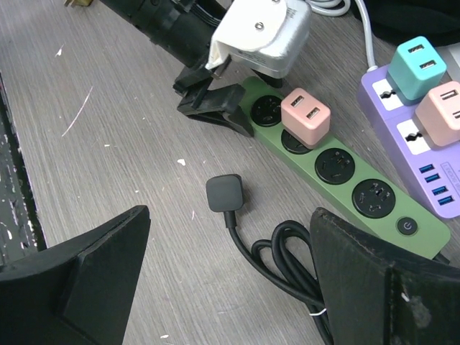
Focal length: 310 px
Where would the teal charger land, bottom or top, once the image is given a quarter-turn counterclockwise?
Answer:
top
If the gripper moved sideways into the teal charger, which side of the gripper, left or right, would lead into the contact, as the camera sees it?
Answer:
right
